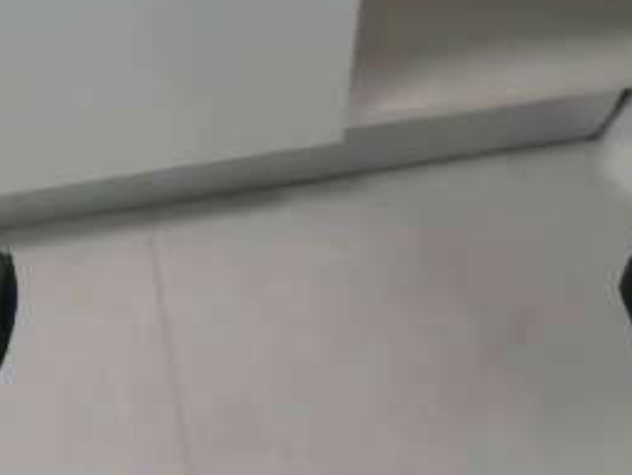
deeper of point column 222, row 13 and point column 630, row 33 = point column 630, row 33
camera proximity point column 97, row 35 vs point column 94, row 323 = point column 97, row 35
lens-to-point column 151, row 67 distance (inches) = 28.2
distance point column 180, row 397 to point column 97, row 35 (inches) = 13.1
